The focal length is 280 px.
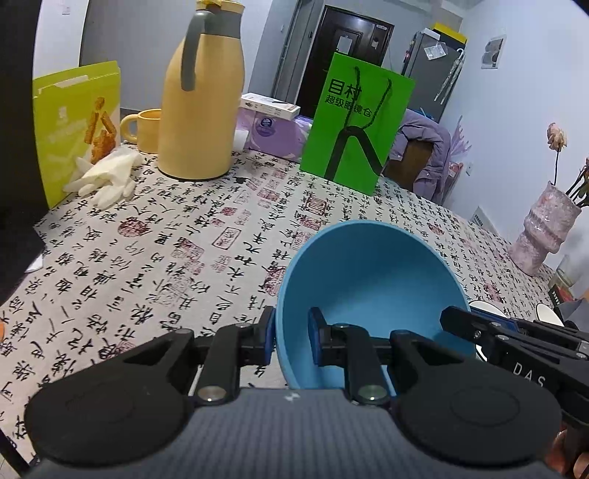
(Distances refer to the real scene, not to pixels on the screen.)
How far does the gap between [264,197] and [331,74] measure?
29.5 centimetres

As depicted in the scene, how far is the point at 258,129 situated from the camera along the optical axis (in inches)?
23.47

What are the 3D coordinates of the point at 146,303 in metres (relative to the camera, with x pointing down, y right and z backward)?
(0.060, -0.151, -0.251)

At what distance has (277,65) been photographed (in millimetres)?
3011

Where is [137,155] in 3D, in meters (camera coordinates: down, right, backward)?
(-0.160, -0.280, -0.419)

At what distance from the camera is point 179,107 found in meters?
0.372

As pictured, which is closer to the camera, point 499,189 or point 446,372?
point 446,372

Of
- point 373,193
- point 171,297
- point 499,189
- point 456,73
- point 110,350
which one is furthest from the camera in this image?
point 456,73

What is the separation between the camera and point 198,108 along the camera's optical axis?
37.8cm

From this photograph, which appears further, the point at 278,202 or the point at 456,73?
the point at 456,73

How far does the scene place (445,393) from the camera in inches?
2.11

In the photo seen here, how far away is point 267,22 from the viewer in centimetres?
208.0

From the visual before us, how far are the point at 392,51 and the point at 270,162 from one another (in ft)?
15.397

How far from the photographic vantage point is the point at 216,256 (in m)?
0.333

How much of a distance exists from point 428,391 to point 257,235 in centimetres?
34.2

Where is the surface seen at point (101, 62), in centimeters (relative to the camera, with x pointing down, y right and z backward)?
(-247.2, -260.0, -239.9)

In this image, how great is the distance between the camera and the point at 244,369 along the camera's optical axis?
229 millimetres

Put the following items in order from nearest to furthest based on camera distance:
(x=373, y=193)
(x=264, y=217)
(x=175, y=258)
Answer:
1. (x=175, y=258)
2. (x=264, y=217)
3. (x=373, y=193)

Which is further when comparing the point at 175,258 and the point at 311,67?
the point at 311,67

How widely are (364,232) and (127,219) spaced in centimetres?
31.9

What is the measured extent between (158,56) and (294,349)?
3496 mm

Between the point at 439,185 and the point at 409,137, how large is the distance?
0.279 metres

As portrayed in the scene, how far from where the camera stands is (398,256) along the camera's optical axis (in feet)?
0.662
